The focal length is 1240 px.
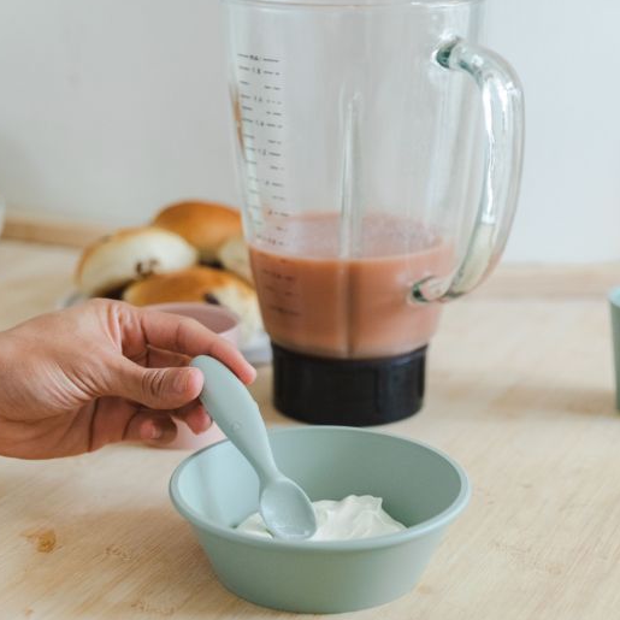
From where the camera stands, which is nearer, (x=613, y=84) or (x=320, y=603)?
(x=320, y=603)

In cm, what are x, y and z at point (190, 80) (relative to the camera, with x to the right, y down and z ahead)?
(-13, -24, 132)

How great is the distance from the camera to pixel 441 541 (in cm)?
72

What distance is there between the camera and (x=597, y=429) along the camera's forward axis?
932 millimetres

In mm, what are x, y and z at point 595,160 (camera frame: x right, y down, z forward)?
(271, -142, 1184)

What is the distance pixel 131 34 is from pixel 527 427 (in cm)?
66

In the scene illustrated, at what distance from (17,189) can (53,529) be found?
77 centimetres

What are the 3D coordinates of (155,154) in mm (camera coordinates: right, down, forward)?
(-170, -171, 1368)

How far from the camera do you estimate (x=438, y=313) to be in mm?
945

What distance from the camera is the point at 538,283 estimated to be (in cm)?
121

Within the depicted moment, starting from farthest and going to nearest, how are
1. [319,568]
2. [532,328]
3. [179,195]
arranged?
[179,195] → [532,328] → [319,568]

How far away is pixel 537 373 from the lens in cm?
104

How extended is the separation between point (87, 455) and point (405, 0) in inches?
16.6

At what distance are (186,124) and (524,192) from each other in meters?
0.37

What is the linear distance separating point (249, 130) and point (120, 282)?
9.6 inches

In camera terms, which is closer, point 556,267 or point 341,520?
point 341,520

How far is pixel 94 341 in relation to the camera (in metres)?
0.78

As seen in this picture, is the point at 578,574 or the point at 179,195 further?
the point at 179,195

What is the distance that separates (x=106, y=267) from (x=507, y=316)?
0.38 metres

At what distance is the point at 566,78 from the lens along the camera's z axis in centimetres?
116

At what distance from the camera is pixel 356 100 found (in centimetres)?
88

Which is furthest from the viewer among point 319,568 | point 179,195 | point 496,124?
point 179,195

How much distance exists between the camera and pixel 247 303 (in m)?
1.05
